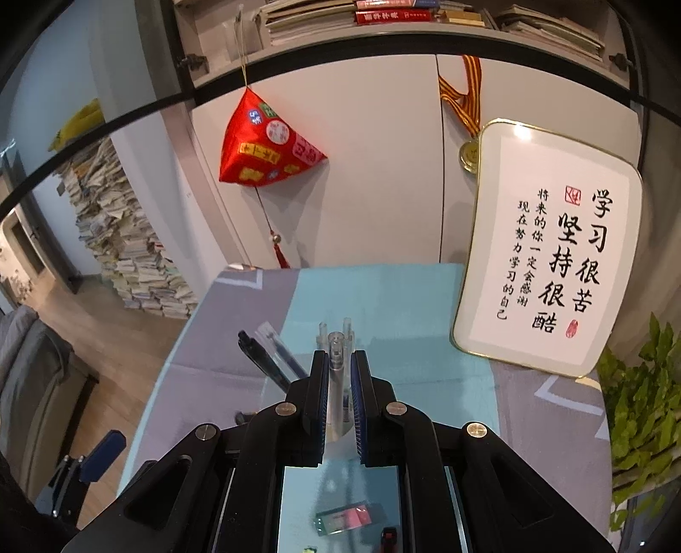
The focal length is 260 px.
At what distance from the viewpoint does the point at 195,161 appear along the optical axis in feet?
1.626

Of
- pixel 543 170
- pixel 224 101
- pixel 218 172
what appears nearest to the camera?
pixel 543 170

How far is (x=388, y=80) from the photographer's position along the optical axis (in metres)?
0.337

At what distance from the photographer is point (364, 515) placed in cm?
15.9

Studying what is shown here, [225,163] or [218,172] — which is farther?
[218,172]

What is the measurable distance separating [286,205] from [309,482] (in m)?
0.538

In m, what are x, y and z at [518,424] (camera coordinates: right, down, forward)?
(0.178, 0.133, 0.189)

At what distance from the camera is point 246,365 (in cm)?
30.1

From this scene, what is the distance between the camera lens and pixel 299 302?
14.29 inches

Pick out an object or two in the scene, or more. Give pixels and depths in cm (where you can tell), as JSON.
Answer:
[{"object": "framed calligraphy board", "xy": [549, 264], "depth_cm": 18.7}, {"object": "silver-grey pen", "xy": [336, 374], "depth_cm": 12.4}, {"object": "green plant", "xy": [642, 408]}, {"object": "eraser", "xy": [344, 516], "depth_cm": 16.1}]

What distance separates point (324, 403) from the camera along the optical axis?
0.290ft

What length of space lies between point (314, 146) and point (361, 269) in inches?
10.66

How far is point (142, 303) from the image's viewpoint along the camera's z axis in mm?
1182

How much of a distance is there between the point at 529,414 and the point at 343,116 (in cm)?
52.5

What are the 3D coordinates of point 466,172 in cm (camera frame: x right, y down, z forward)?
(24.9, -23.1, 43.0)

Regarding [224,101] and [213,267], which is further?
[213,267]

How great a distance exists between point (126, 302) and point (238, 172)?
1.501 meters

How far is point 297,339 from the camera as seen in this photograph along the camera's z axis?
319 millimetres
